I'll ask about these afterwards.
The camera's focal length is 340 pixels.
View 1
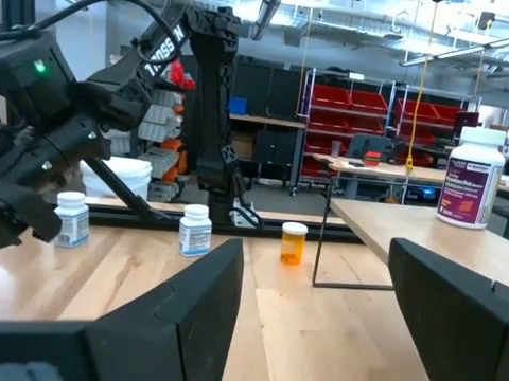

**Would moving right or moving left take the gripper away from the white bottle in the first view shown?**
left

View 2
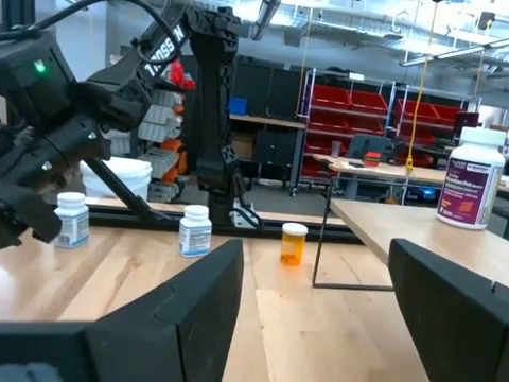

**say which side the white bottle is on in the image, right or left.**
right

